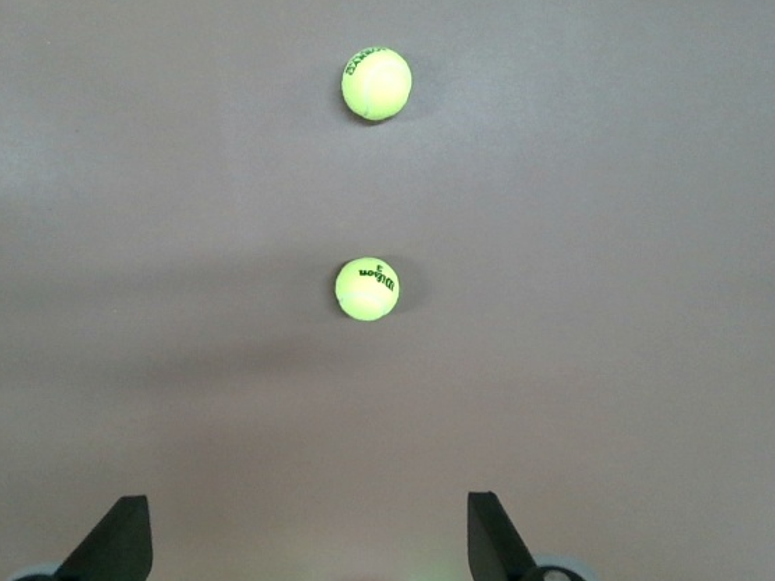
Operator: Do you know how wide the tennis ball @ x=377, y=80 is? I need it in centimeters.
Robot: 7 centimeters
